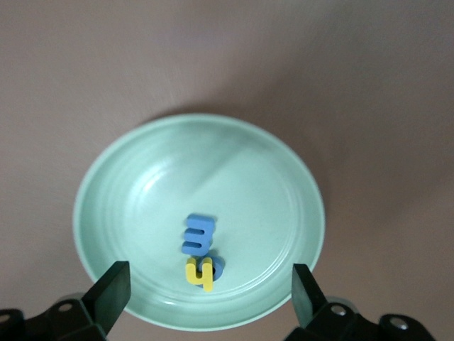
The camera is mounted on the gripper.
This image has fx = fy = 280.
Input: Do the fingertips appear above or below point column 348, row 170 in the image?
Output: In the image, the fingertips are below point column 348, row 170.
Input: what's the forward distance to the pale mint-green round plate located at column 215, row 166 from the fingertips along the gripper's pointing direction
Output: 0.063m ahead.
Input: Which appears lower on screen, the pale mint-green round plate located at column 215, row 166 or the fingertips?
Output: The fingertips are lower in the picture.
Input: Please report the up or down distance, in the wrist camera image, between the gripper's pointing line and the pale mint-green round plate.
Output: Shift 0.063m up to line up.
